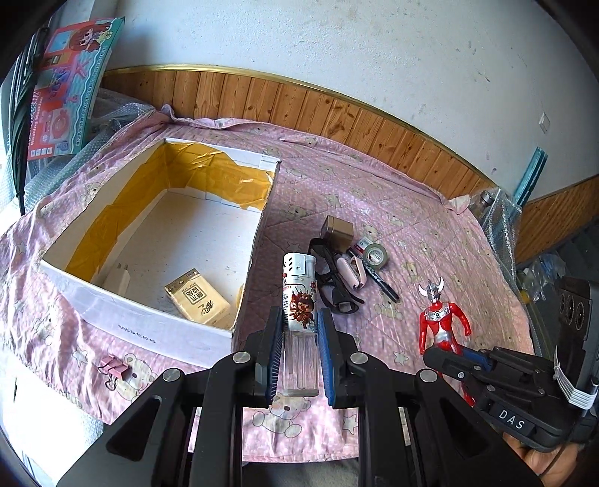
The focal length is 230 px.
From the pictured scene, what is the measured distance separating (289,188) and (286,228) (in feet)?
0.466

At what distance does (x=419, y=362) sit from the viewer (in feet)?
1.017

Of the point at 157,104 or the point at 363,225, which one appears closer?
the point at 363,225

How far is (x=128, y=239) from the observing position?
302 millimetres

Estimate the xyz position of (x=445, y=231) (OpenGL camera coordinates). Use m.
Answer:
(0.503, 0.078, -0.673)

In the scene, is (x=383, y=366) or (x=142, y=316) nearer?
(x=383, y=366)

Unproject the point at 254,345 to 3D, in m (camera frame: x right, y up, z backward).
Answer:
(-0.019, -0.039, -0.091)

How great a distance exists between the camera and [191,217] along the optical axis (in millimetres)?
382

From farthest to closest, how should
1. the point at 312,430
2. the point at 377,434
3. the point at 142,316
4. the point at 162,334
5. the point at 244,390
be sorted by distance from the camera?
the point at 312,430, the point at 162,334, the point at 142,316, the point at 244,390, the point at 377,434

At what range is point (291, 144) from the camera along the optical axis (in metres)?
0.710

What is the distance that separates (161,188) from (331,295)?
0.378m

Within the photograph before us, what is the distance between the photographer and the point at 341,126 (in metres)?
0.694

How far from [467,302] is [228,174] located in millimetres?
614

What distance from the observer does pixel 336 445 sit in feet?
0.655

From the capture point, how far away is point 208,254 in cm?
34.1

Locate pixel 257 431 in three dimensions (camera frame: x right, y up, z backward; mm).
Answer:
(-46, -193, -193)

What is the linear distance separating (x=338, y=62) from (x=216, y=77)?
0.395 meters

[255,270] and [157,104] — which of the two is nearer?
[255,270]

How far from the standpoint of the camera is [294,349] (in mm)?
115

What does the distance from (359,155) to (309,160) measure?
0.206m

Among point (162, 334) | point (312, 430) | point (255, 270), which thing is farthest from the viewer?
point (255, 270)

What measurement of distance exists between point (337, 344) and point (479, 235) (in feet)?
3.224

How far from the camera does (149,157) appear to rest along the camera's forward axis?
0.302 metres
